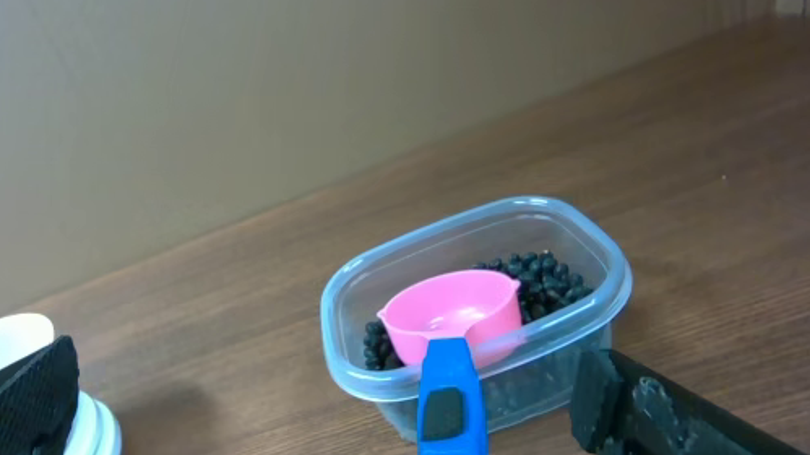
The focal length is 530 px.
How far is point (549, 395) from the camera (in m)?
0.27
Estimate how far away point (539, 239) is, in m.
0.33
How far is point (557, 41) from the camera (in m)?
0.60
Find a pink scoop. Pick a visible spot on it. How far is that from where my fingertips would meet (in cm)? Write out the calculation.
Where the fingertips would meet: at (332, 372), depth ≈ 9.5 cm
Pink scoop: at (460, 304), depth ≈ 29.2 cm
Ahead = object depth − fingertip depth = 29.2 − 9.5 = 19.7 cm
Right of the fingertips ≈ 7.0 cm
Down from the fingertips ≈ 3.5 cm
Distance = √(ahead² + right² + down²) = √(19.7² + 7.0² + 3.5²) = 21.2 cm
